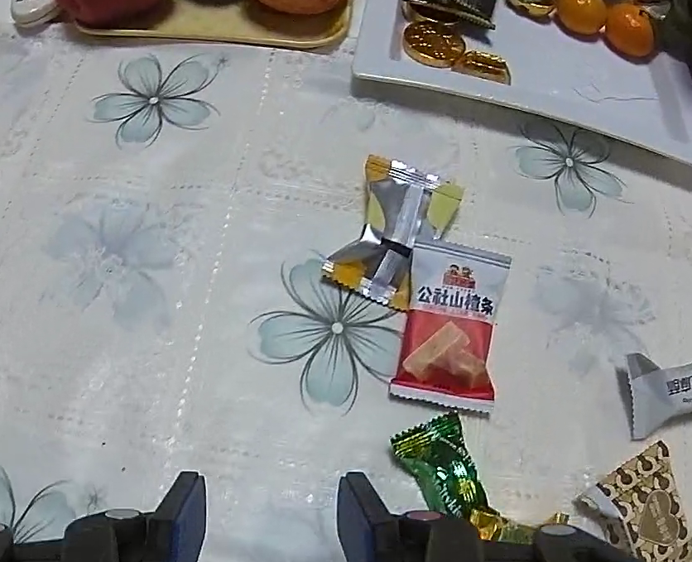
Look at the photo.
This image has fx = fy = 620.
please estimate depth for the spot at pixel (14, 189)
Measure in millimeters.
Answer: Approximately 312 mm
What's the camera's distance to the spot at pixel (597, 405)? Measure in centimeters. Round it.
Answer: Approximately 28 cm
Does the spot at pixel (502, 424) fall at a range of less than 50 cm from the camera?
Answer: Yes
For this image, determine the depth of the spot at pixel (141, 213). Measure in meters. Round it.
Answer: Approximately 0.31 m
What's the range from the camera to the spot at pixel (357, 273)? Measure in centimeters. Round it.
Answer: Approximately 30 cm
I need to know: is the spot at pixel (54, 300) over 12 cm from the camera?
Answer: Yes
